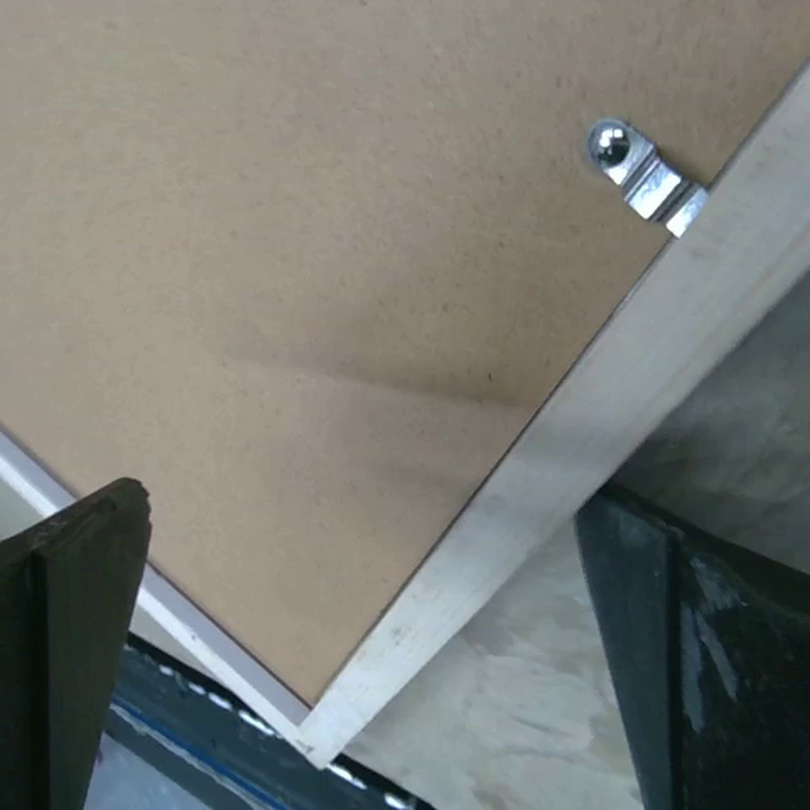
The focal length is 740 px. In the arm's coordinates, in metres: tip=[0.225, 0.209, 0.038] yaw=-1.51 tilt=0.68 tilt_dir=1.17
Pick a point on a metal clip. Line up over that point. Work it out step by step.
Metal clip: pixel (664, 194)
Where the gripper would land: (424, 437)
Offset right in the image ≈ 0.040 m
Offset up in the image ≈ 0.064 m
Image right, in the arm's axes = (cos(yaw), sin(yaw)) = (cos(-1.51), sin(-1.51)) = (0.061, -0.998)
Image up, in the arm's axes = (-sin(yaw), cos(yaw)) = (0.998, 0.061)
Move = offset right × image right + offset up × image up = 0.040 × (0.061, -0.998) + 0.064 × (0.998, 0.061) = (0.066, -0.036) m
Goal = tip + move = (0.225, 0.209) + (0.066, -0.036) = (0.291, 0.173) m
Distance to move = √(0.066² + (-0.036)²) = 0.075 m
Lined up to begin with (within 0.02 m)? 0.075 ≥ 0.02, so no
